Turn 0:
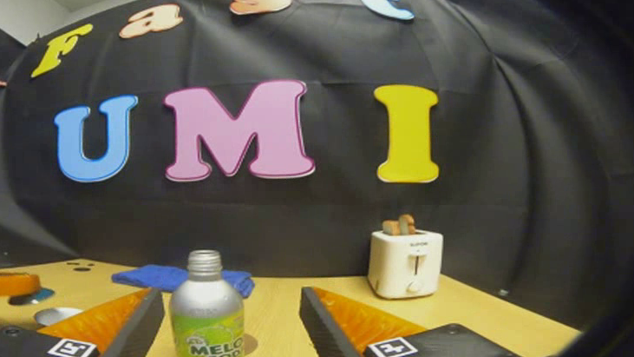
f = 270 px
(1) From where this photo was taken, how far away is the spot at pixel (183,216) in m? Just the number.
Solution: 0.59
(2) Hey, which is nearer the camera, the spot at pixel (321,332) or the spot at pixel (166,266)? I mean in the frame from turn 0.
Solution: spot at pixel (321,332)
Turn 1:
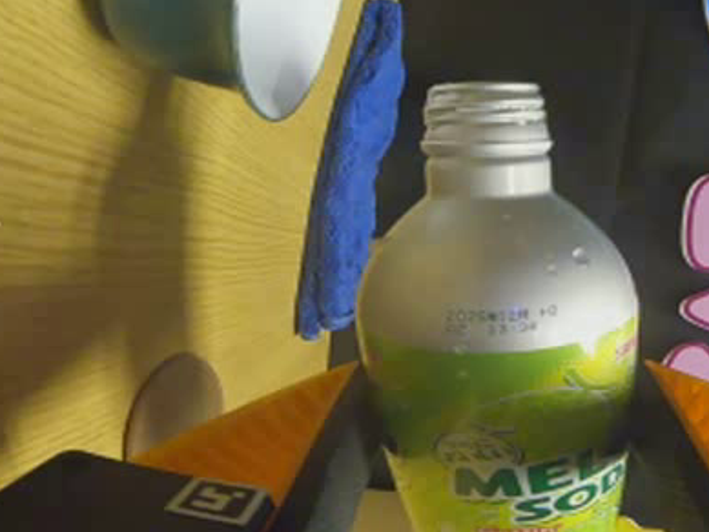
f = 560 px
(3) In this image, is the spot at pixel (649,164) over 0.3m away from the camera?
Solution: yes
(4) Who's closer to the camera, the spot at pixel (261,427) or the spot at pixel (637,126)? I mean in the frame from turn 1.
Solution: spot at pixel (261,427)
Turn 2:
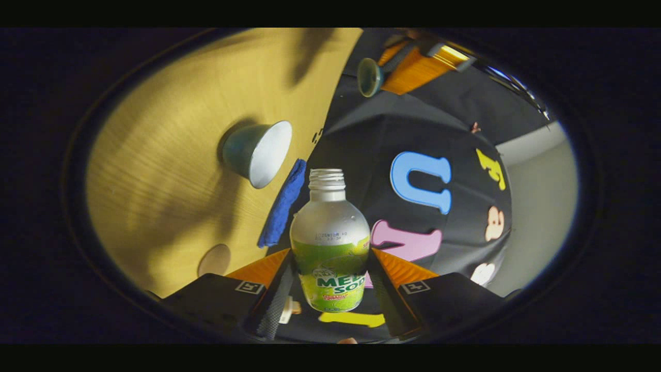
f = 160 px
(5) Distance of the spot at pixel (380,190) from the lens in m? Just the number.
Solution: 0.58
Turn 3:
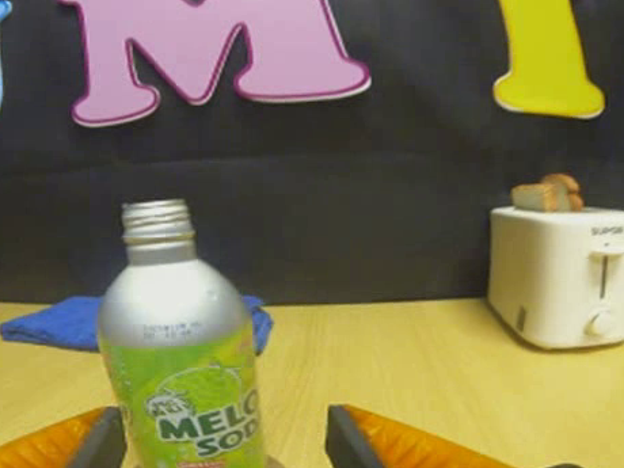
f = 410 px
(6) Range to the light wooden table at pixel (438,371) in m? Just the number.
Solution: 0.33
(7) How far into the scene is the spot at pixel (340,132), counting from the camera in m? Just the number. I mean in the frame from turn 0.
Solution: 0.64
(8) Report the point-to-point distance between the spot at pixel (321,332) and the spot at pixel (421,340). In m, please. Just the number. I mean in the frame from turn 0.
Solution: 0.05
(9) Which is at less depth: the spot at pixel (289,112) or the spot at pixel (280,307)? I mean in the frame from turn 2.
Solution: spot at pixel (280,307)
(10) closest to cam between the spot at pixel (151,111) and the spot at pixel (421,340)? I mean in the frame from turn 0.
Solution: spot at pixel (421,340)
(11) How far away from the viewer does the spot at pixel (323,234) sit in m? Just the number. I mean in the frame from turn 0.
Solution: 0.64
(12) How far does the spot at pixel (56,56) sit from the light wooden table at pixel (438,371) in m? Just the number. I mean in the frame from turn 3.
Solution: 0.61
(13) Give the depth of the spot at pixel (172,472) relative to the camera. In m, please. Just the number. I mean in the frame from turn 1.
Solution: 0.09
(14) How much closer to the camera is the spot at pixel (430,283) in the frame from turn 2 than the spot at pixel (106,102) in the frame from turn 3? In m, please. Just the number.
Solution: 0.39
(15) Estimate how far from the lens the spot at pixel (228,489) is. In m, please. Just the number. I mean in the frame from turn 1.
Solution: 0.09
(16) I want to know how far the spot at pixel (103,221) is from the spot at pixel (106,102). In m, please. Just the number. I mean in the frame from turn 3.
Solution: 0.19
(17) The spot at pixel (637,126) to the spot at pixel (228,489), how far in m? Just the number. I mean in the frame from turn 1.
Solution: 0.54
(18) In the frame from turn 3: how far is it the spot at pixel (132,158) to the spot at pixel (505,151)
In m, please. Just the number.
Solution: 0.49
